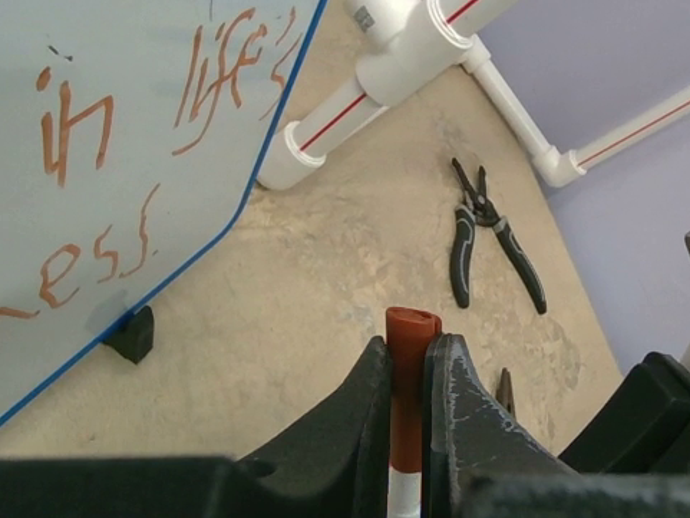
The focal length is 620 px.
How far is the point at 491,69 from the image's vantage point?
0.685 meters

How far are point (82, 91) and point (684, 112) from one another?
0.606 meters

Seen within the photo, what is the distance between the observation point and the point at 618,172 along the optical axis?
687 mm

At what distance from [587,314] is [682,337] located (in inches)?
4.53

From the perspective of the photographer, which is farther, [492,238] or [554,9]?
[554,9]

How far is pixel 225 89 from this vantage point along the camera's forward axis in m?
0.251

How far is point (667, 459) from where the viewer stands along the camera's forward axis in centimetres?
16.3

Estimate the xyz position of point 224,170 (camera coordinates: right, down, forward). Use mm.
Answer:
(-56, -43, 307)

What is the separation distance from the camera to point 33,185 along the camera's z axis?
0.613 feet

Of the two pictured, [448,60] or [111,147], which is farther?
[448,60]

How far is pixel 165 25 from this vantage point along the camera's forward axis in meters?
0.187

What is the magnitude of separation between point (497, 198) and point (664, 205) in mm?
203

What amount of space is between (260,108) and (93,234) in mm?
98

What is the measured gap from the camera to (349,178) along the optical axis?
0.498 m

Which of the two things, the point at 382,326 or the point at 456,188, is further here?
the point at 456,188

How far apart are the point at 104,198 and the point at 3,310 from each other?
4.7 cm

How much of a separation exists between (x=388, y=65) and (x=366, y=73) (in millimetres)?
16

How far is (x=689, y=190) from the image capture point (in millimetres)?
628

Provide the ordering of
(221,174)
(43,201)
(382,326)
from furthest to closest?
(382,326) > (221,174) > (43,201)

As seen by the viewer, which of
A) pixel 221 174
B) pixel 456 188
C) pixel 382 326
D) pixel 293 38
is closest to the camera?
pixel 293 38

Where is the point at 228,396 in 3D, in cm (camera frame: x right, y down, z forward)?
(-6.3, 7.7, 36.3)

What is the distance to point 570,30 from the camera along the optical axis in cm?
71.4

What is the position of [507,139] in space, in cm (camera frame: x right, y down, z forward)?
(18.9, -13.9, 69.7)
